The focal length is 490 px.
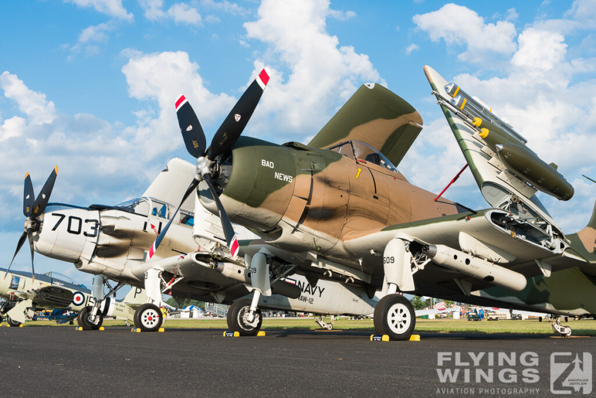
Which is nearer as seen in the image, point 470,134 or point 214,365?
point 214,365

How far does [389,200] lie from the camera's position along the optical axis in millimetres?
10695

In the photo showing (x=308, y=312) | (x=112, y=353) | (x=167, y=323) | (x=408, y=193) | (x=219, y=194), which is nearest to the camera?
(x=112, y=353)

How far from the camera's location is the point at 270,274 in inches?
473

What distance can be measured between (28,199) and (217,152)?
11.2 m

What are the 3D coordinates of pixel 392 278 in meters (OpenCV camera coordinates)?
(1.77, 1.48, 9.23)

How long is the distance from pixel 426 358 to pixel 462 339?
215 inches

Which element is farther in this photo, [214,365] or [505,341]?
[505,341]

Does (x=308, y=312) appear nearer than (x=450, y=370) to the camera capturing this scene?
No

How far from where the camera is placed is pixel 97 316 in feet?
64.1

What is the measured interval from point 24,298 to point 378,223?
89.5 feet

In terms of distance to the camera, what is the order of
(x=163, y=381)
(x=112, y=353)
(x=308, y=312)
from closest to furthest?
(x=163, y=381) < (x=112, y=353) < (x=308, y=312)

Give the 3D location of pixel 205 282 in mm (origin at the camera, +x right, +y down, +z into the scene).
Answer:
(-3369, 3021, 17891)

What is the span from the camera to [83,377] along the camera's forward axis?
13.9 ft

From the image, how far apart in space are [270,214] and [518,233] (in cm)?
487

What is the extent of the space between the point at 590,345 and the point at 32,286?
3023cm

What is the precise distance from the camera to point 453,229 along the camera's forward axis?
372 inches

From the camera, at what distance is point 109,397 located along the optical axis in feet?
10.6

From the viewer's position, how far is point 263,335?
39.4 feet

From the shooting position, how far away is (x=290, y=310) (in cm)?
1873

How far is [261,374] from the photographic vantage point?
437 centimetres

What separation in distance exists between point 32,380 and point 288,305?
14.5 meters

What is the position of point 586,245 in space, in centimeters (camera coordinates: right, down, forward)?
(653, 105, 1116)
